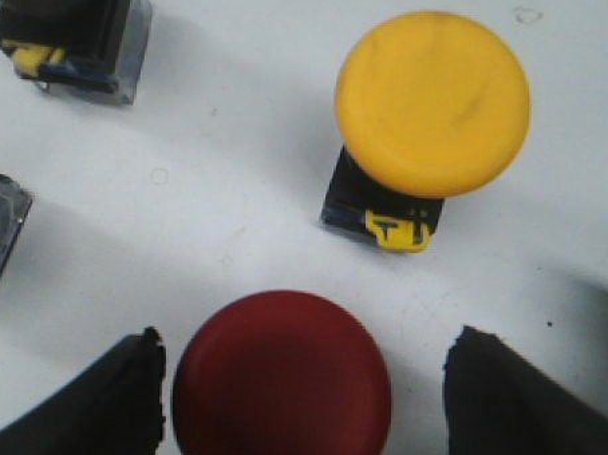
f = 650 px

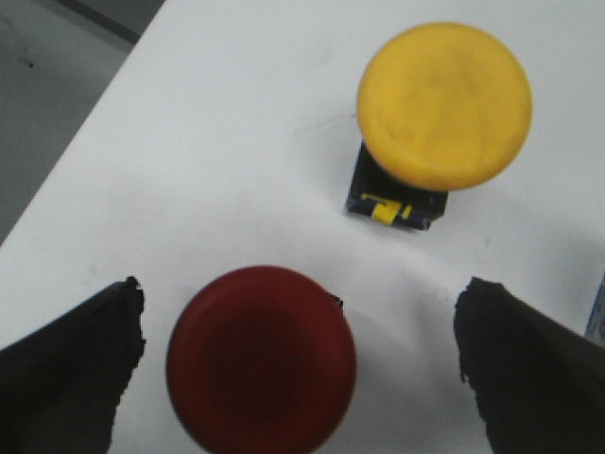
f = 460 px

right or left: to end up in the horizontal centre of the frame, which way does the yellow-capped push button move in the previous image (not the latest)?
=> left
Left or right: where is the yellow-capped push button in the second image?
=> right
